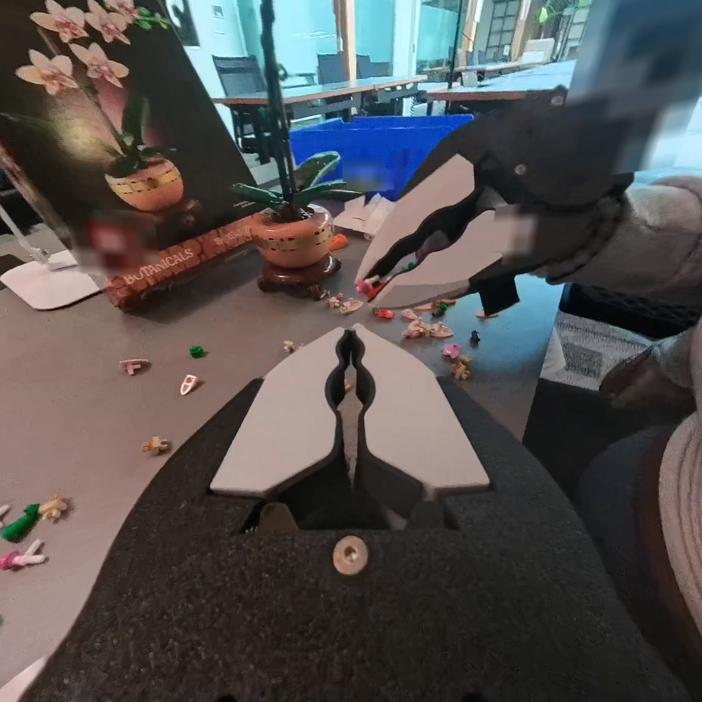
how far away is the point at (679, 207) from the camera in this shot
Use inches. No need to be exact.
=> 7 in.
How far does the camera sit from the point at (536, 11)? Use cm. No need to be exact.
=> 427 cm.
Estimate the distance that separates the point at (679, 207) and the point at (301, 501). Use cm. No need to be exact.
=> 27 cm.
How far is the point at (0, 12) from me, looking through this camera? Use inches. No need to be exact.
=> 9 in.
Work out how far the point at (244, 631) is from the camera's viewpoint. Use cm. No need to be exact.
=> 4 cm.
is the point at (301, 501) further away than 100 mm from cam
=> No.
